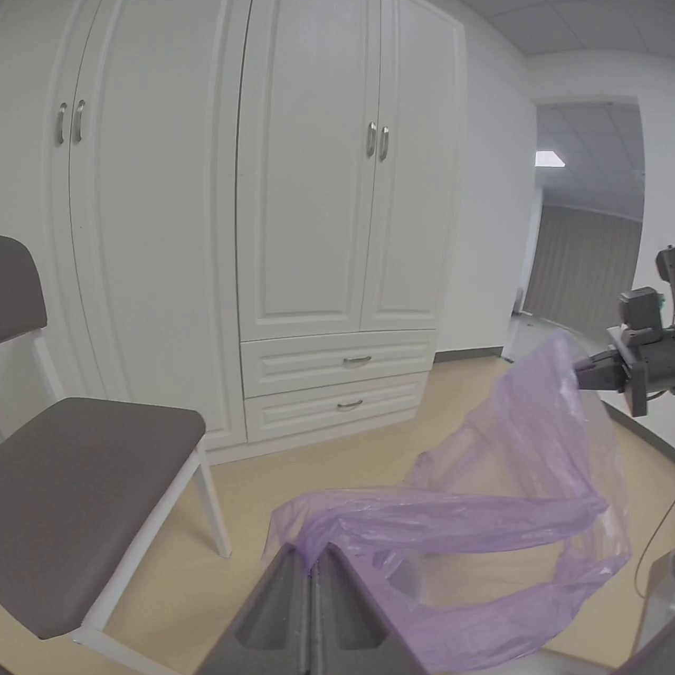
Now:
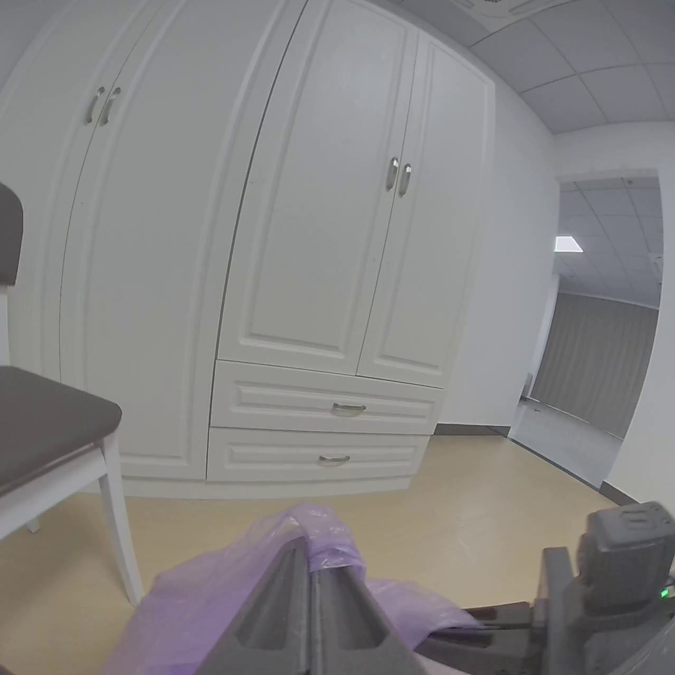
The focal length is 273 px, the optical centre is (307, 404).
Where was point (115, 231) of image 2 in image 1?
[122, 249]
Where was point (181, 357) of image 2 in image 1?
[210, 347]
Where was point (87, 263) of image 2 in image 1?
[103, 284]
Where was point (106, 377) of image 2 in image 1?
[146, 379]
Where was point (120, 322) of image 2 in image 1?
[149, 329]
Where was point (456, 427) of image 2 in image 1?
[452, 353]
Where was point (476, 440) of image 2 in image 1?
[472, 363]
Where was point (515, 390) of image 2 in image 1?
[507, 308]
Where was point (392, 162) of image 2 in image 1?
[370, 127]
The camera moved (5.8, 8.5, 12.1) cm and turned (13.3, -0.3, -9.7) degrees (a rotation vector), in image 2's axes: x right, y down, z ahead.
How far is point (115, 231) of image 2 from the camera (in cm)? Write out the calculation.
In image 1: (122, 249)
Lens distortion: too large to triangulate
Depth by eye: about 47.4 cm
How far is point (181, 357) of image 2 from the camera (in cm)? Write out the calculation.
In image 1: (210, 347)
Lens distortion: too large to triangulate
Depth by eye: about 63.0 cm
